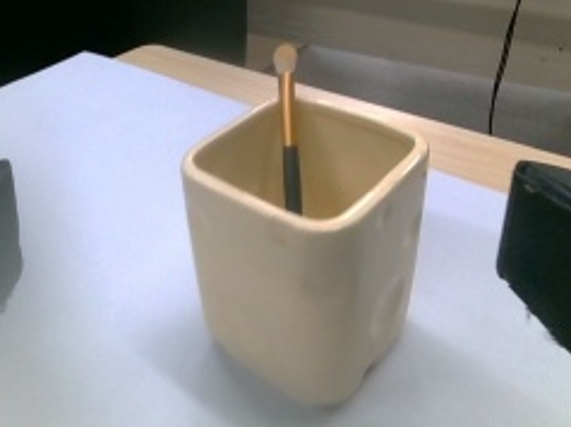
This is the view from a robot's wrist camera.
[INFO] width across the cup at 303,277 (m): 0.097
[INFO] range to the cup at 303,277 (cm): 18.5
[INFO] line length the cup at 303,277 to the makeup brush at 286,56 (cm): 11.0
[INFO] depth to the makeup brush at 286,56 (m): 0.249
